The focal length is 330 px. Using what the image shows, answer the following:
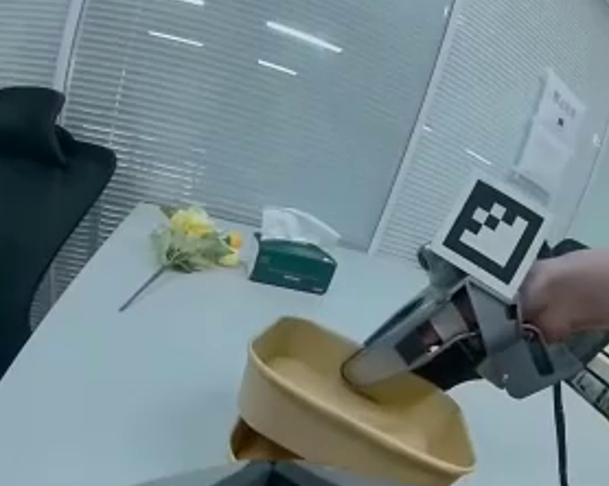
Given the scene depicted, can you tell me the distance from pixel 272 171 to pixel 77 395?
2.914ft

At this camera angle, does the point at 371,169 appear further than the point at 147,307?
Yes

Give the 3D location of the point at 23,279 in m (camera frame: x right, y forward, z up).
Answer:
(-0.624, 0.586, -0.057)

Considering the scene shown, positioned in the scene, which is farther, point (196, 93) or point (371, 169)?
point (371, 169)

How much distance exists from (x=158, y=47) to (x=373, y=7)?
0.650 meters

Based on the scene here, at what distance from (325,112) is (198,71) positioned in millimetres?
394

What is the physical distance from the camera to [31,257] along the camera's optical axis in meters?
0.601

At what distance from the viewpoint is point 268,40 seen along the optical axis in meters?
0.919

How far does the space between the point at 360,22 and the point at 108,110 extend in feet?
2.589

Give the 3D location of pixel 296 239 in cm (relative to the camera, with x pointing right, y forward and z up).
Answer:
(-1.4, 64.1, 0.7)

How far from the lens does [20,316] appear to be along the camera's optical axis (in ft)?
1.851

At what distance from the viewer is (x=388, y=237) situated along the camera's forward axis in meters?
1.222

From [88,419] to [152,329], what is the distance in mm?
157

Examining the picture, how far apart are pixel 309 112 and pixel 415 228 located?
56.9 centimetres

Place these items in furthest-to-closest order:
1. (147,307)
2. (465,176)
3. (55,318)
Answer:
(465,176) > (147,307) > (55,318)

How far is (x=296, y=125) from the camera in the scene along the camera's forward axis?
101.7cm

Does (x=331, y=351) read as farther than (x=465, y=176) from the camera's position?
No

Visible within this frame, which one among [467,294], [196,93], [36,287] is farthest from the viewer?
[196,93]

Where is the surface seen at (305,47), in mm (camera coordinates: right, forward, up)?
(13, 953, 587)

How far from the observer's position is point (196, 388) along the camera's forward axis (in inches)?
11.65

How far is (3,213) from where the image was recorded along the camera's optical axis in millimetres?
624

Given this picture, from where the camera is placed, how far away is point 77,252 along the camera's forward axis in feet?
3.022

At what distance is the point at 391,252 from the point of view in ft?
4.079
